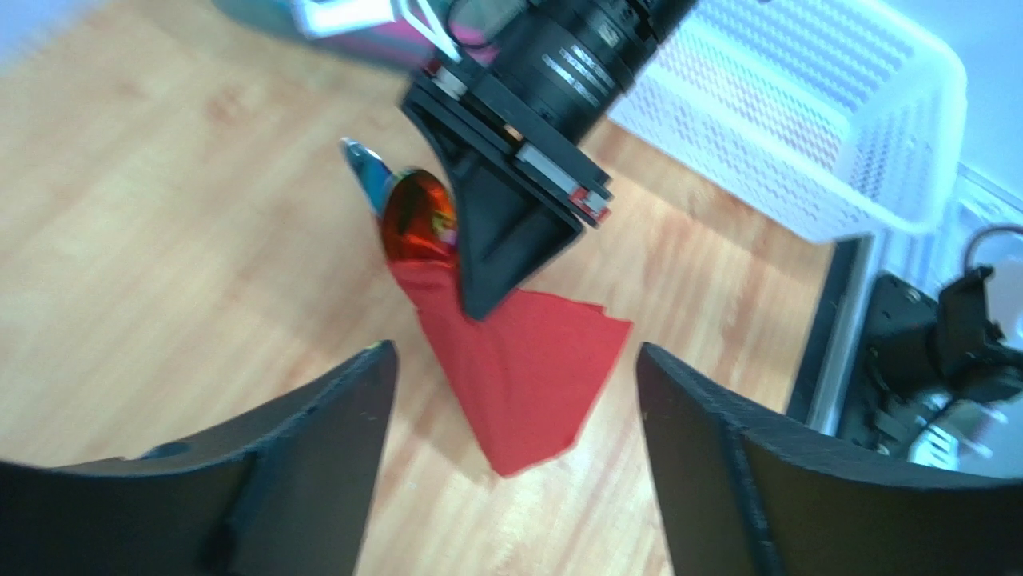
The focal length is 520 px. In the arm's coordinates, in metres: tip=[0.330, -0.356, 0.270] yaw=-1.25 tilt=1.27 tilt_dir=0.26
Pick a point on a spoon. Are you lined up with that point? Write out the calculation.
Spoon: at (417, 218)
Going straight down, the gripper lands at: (451, 449)
Gap right in the image ≈ -0.036 m
Gap up in the image ≈ 0.099 m
Image right, in the arm's axes = (cos(yaw), sin(yaw)) = (cos(-1.25), sin(-1.25)) = (0.315, -0.949)
Image up, in the arm's axes = (-sin(yaw), cos(yaw)) = (0.949, 0.315)
Move = gap right × image right + gap up × image up = -0.036 × (0.315, -0.949) + 0.099 × (0.949, 0.315) = (0.083, 0.065) m
New position = tip + move = (0.330, -0.356) + (0.083, 0.065) = (0.413, -0.291) m
Length of the move = √(0.083² + 0.065²) = 0.105 m
Lined up (within 0.02 m)? 0.105 ≥ 0.02, so no
